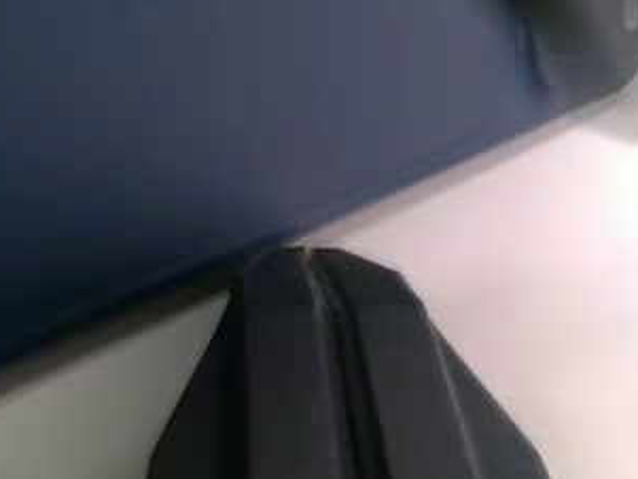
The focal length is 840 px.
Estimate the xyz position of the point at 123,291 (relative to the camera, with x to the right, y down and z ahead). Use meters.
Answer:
(-0.019, 0.005, 0.081)

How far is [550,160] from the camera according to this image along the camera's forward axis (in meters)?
0.137

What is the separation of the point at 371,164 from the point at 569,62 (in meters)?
0.045

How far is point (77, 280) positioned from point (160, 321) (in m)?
0.012

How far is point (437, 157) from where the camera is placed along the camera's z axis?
112 mm

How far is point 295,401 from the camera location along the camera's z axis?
0.213 ft

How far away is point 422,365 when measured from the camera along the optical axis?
6.9 cm

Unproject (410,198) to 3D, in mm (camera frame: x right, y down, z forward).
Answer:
(12, -5, 111)

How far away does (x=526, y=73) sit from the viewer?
123mm

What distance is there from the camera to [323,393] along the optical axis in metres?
0.066

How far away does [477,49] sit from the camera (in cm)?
11.7

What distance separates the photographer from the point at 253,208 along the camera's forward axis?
3.58 inches

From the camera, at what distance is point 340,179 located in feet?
0.328

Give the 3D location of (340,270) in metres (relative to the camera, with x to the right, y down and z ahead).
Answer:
(0.002, 0.003, 0.080)

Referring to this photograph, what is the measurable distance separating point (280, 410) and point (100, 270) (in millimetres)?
26
